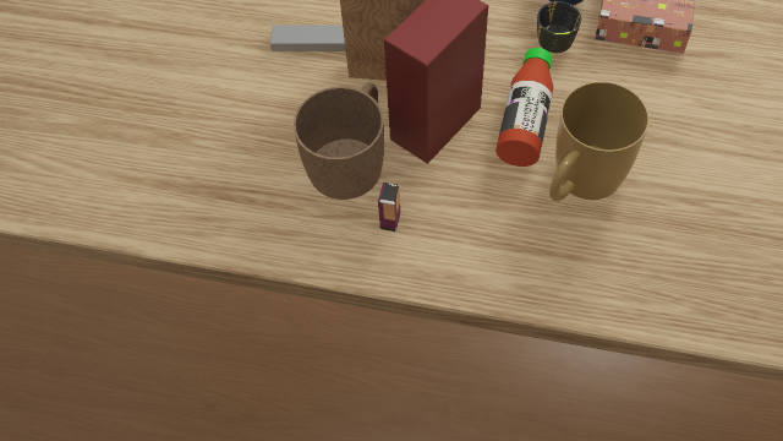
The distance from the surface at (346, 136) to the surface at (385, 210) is 12.6 cm.
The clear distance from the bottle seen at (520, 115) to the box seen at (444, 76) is 2.7 cm.
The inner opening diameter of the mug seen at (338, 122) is 8.4 cm.
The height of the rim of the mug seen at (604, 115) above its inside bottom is 9.5 cm.
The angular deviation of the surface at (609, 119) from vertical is 4°.
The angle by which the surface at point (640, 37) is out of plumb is 0°.
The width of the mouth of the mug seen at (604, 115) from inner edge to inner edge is 7.9 cm.
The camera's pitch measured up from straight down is 31°.
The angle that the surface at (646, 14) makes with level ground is 0°.
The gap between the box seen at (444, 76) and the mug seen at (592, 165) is 9.7 cm.
